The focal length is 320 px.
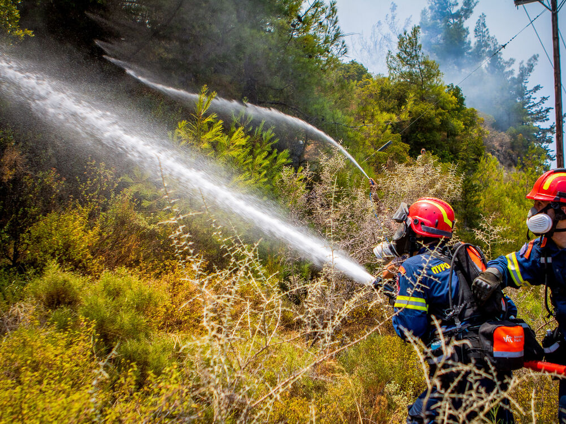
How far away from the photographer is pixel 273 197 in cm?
707

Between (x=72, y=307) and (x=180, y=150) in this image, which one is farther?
(x=180, y=150)

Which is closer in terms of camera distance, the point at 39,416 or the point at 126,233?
the point at 39,416

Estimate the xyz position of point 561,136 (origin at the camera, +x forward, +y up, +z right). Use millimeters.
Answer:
(10736, 2580, 9492)

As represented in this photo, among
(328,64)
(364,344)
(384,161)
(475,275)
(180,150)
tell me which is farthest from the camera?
(384,161)

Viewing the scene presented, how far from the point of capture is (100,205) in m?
5.72

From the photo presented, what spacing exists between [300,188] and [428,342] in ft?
16.6

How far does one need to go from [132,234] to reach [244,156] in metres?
2.75

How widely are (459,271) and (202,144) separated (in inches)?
198

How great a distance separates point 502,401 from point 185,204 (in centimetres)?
517

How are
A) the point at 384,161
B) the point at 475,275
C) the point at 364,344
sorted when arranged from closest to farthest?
the point at 475,275
the point at 364,344
the point at 384,161

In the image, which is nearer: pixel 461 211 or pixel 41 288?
pixel 41 288

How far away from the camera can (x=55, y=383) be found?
2.37 meters

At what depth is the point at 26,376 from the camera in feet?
7.19

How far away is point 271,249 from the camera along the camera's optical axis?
657 cm

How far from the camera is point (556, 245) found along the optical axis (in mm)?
2629

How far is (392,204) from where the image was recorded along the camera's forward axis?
27.6ft

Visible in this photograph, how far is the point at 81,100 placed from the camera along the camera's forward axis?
6.69 m

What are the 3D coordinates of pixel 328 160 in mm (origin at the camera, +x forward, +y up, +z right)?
(8910, 1426, 1260)

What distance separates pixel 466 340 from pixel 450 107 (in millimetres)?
23429

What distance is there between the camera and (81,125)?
6.19m

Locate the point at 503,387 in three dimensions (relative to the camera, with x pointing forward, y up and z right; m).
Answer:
(2.77, -1.53, 1.93)

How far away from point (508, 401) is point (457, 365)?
1.45 m
